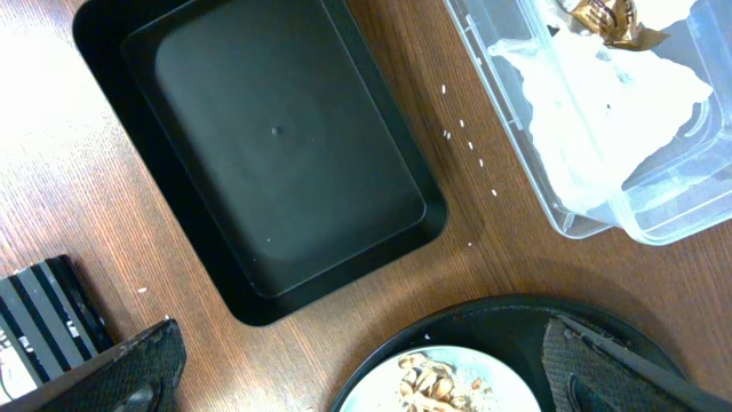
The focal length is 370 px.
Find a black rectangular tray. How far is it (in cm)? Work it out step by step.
Location: (243, 84)
Edges: (153, 176), (375, 62)
Size in pixels = √((375 - 153)² + (176 - 62)²) = 250 px
Real size ≈ 19.6 cm
Depth = focal length · real size / size in pixels = 370 · 19.6 / 250 = 29.0 cm
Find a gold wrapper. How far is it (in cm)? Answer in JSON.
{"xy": [619, 34], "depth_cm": 29.1}
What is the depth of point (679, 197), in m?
0.310
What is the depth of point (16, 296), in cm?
30.0
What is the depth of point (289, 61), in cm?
30.8
